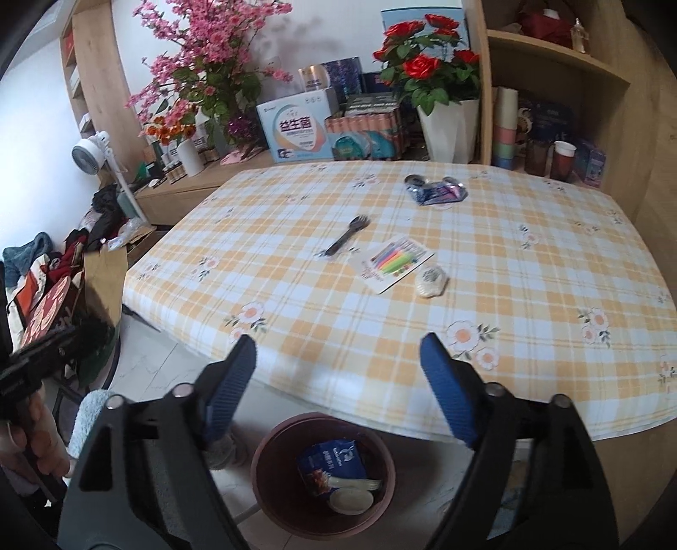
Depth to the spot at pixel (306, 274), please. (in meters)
0.375 m
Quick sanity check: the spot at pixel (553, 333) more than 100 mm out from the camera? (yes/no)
yes
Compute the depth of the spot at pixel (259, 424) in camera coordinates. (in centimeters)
67.1 cm
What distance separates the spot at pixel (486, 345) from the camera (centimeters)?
24.2 cm
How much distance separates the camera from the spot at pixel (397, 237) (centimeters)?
39.6 cm
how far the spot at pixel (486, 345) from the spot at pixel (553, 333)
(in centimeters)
9.5 cm
